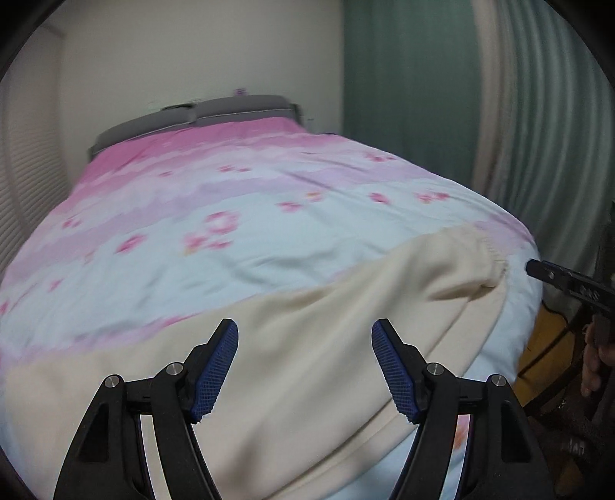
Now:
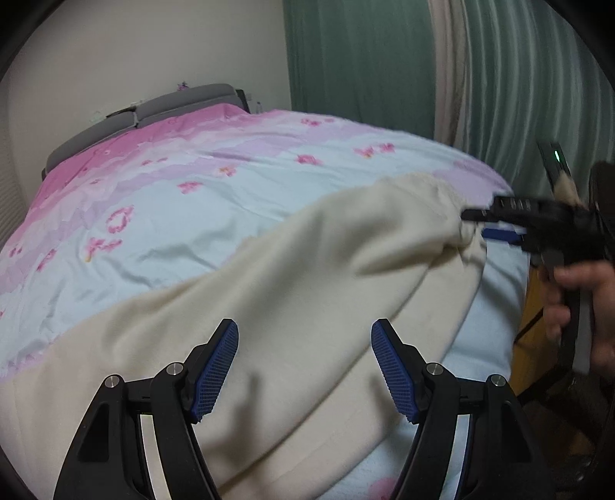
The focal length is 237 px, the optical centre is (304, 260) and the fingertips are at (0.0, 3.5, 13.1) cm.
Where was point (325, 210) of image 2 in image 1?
[414, 253]
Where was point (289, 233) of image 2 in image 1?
[392, 267]
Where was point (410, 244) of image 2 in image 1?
[459, 282]
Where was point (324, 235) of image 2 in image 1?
[414, 272]
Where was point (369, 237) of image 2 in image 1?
[437, 275]
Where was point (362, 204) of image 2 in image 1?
[436, 250]
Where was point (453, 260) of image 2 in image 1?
[485, 296]
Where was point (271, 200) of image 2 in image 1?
[361, 233]
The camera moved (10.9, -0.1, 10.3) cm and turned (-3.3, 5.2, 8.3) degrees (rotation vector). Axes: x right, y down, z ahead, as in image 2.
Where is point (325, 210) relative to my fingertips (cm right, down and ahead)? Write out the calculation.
Same point in image 1: (414, 253)
Lens distortion: too large to triangulate
Estimated depth ~ 23.4 cm
Right of the camera ~ 2.1 cm
Down from the camera ~ -5.1 cm
From the fingertips = (right, down, depth) - fingertips = (2.1, -5.1, 23.4) - (0.0, 3.5, 13.1) = (2.1, -8.6, 10.3) cm
Between the fingers? no
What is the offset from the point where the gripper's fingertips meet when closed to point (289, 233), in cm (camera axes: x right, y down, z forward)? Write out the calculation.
Same point in image 1: (392, 267)
Lens distortion: too large to triangulate
Estimated depth ~ 21.7 cm
Right of the camera = (x - centre x) * depth / focal length = (289 - 304) * 21.7 / 237 = -1.4 cm
Down from the camera = (y - centre y) * depth / focal length = (233 - 260) * 21.7 / 237 = -2.5 cm
From the fingertips = (right, down, depth) - fingertips = (-1.4, -2.5, 21.7) - (0.0, 3.5, 13.1) = (-1.4, -6.0, 8.6) cm
Between the fingers? no
